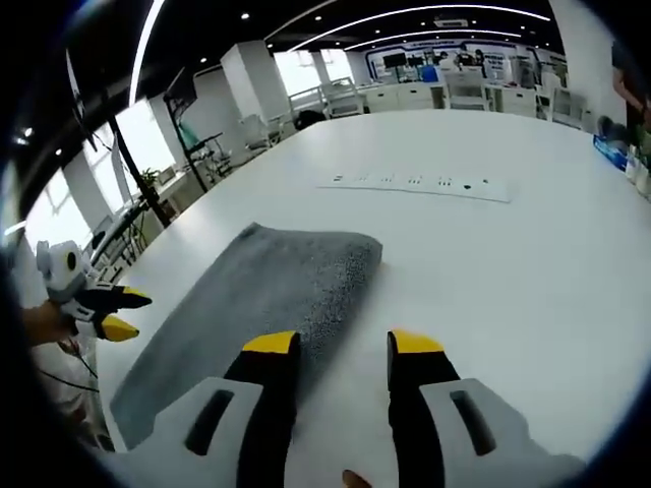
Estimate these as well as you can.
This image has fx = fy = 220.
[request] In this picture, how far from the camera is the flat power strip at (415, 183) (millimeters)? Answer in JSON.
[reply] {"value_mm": 274}
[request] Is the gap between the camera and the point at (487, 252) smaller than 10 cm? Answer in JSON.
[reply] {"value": false}
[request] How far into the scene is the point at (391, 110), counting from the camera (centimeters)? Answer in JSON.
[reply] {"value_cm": 220.2}
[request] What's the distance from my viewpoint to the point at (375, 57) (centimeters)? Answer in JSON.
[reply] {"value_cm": 481.6}
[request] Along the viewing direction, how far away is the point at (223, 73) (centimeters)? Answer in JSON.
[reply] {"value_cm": 336.9}
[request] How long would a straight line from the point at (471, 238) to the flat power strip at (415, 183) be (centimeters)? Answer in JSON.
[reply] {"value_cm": 12.5}
